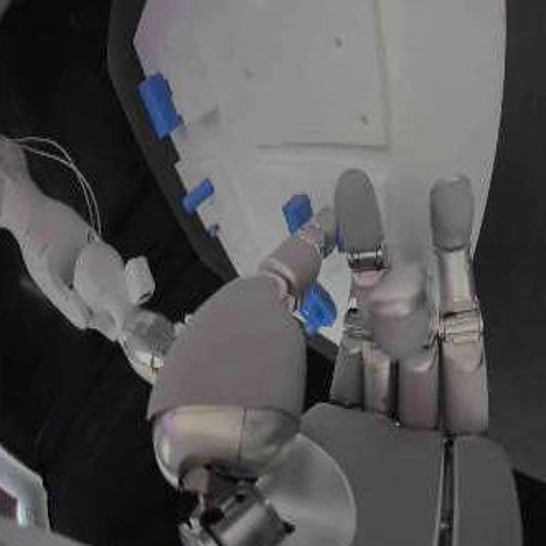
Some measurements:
> How far into the scene is point 258,180, counting from the camera? [cm] Answer in a sentence.
Measured from the camera, point 258,180 is 19.5 cm away.
> How far into the scene is point 160,292, counting from the camera? [cm] Answer in a sentence.
Measured from the camera, point 160,292 is 124.4 cm away.
> How far into the scene is point 512,207, counting from the camera? [cm] Answer in a sentence.
Measured from the camera, point 512,207 is 5.7 cm away.
> How far into the scene is point 362,42, counting from the camera? [cm] Answer in a sentence.
Measured from the camera, point 362,42 is 6.7 cm away.
> How far into the scene is point 259,207, counting from the camera? [cm] Answer in a sentence.
Measured from the camera, point 259,207 is 22.0 cm away.
> How far into the scene is point 424,68, counting from the camera? [cm] Answer in a sentence.
Measured from the camera, point 424,68 is 5.9 cm away.
